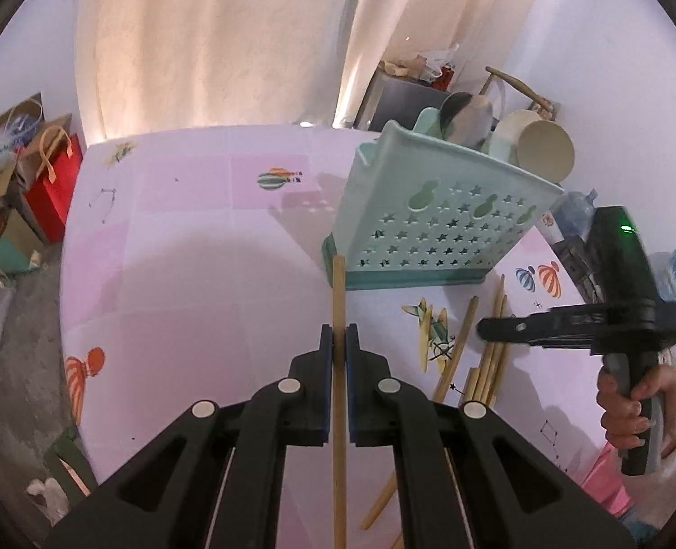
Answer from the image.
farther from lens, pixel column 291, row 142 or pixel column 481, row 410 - Pixel column 291, row 142
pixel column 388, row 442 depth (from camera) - 7 centimeters
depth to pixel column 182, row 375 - 16 centimeters
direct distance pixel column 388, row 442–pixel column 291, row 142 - 35 centimeters
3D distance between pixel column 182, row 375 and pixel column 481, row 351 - 25 centimeters
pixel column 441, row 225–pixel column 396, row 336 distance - 9 centimeters
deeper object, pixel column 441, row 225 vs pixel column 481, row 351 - Pixel column 481, row 351
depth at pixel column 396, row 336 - 21 centimeters
